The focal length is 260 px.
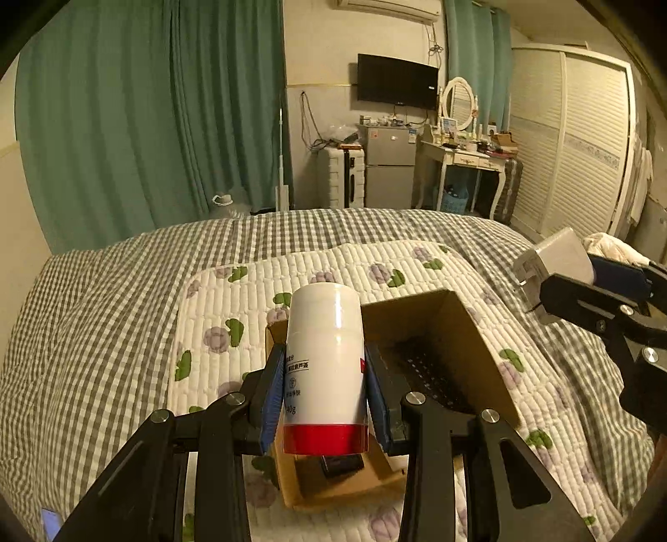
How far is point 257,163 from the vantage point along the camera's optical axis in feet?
6.378

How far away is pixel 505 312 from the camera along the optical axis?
14.11 inches

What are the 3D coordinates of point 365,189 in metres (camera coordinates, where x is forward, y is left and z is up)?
(1.814, -0.312, 0.725)

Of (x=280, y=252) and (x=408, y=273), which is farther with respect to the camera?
(x=280, y=252)

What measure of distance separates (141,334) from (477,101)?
279.4 cm

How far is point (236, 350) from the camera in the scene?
1.099 ft

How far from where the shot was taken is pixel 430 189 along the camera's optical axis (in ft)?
6.604

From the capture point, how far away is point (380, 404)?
0.080 metres

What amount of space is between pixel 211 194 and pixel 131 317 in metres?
2.019

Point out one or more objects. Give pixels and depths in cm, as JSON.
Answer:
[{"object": "red cap", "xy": [326, 440], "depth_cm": 7.9}, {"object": "open brown cardboard box", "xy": [480, 346], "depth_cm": 23.1}]

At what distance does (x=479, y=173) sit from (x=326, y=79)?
167.7cm

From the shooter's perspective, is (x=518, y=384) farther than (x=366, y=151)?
No

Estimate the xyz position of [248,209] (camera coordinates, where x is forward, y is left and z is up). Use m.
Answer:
(1.722, 0.538, 0.547)

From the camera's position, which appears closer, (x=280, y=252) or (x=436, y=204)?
(x=280, y=252)

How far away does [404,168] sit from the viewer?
1.765 meters

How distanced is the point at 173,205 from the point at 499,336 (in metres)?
1.996

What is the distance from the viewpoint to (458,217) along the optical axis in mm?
612

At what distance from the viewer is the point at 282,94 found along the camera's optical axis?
5.324 ft
